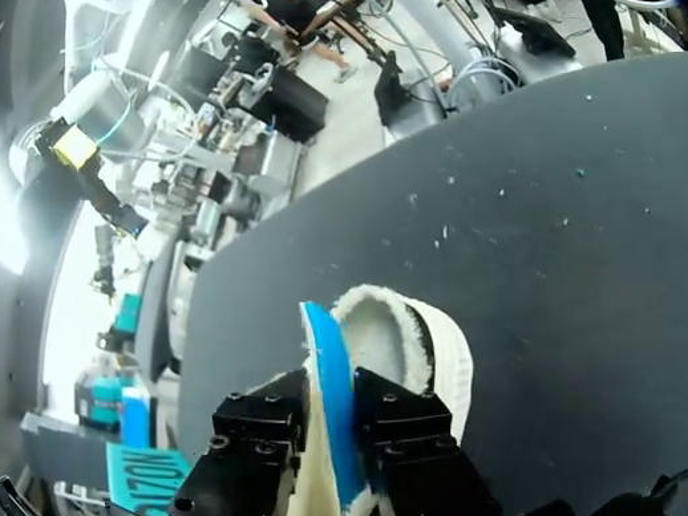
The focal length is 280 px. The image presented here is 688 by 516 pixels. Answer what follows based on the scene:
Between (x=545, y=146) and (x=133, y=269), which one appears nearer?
(x=545, y=146)

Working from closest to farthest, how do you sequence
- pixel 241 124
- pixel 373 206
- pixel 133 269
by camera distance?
pixel 373 206 → pixel 241 124 → pixel 133 269

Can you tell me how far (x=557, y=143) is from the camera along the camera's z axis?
125 millimetres

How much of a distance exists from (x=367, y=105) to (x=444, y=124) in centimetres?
176.7

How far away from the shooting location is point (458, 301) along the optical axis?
0.487 feet

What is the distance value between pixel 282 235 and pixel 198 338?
0.909 feet

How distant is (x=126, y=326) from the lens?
6.711 feet

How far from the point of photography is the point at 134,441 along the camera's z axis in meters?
0.776

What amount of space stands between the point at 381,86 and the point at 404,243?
2.709 ft

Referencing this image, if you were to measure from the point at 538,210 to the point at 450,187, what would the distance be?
0.064 meters

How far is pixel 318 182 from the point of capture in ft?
5.849

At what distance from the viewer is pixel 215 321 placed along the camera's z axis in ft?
1.295

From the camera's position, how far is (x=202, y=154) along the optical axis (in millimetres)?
1827

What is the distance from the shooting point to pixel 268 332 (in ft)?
0.903

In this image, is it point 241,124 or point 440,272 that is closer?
point 440,272

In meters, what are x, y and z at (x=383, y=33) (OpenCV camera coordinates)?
(0.373, -2.001, 1.890)

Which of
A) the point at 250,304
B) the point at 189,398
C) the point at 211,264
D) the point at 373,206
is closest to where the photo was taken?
the point at 373,206

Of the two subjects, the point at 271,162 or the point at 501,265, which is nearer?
the point at 501,265

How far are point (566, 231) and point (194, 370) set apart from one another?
0.528 meters

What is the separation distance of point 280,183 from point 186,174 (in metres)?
2.137

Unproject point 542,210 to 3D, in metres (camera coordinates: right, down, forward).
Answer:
(0.110, -0.028, 0.126)

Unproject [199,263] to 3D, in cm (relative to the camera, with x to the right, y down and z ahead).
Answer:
(-67.4, 1.9, 119.6)

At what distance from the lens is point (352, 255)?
22.3cm
